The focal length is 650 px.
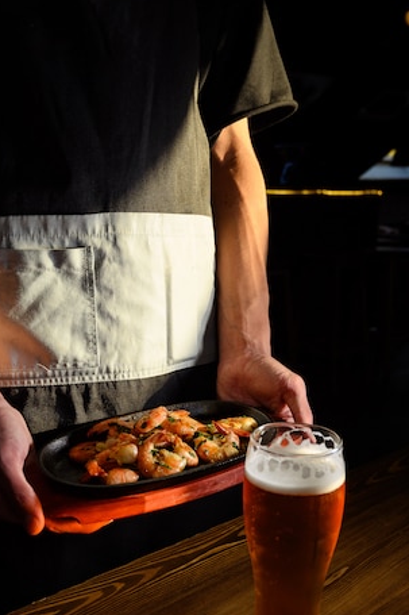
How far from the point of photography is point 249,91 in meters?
1.49

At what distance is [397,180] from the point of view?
1336 centimetres

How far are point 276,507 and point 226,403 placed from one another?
24.7 inches

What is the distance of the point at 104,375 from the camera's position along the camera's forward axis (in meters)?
1.28

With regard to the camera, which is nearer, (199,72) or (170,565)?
(170,565)

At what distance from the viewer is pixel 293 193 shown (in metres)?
5.77

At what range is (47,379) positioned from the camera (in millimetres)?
1242

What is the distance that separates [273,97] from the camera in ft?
5.02

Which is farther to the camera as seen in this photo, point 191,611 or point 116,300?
point 116,300

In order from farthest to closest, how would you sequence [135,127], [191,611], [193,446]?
[135,127]
[193,446]
[191,611]

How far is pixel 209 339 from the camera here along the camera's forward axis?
1.47 meters

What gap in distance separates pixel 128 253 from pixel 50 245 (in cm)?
15

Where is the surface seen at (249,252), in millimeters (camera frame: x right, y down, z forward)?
(103, -128, 1515)

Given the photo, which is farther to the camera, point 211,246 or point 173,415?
point 211,246

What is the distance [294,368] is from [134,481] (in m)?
4.84

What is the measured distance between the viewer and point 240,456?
1.02 meters

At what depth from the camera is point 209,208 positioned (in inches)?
58.0

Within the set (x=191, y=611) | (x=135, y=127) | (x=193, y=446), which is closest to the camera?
(x=191, y=611)

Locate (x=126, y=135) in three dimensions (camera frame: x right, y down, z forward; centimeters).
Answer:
(-15, -33, 129)

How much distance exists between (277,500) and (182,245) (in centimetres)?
74

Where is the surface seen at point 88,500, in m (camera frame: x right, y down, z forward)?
(-0.17, 0.28, 0.94)

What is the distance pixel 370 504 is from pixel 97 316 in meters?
0.61

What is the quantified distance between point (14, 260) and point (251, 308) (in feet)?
1.73
